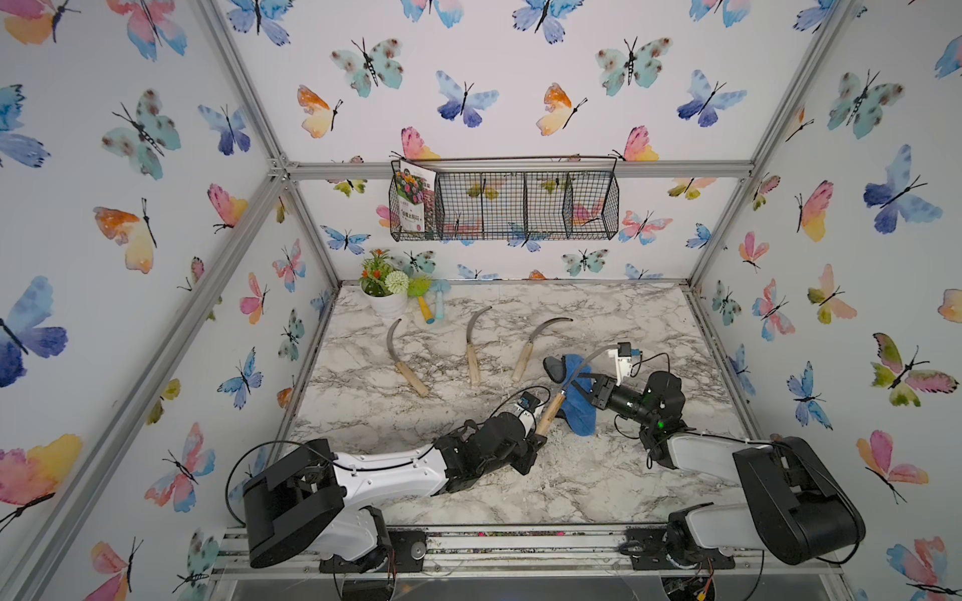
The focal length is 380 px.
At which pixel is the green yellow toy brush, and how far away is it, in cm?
(419, 288), 120.1 cm
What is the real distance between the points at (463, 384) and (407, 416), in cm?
16.2
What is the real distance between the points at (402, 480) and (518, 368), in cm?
53.8
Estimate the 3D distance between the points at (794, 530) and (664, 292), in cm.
87.1
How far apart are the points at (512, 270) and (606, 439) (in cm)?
59.7
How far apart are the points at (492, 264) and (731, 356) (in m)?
0.762
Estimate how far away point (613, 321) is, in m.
1.137
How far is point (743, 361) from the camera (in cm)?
103.7
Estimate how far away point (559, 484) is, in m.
0.840
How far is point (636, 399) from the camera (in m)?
0.756
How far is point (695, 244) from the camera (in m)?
1.164
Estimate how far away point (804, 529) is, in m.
0.423
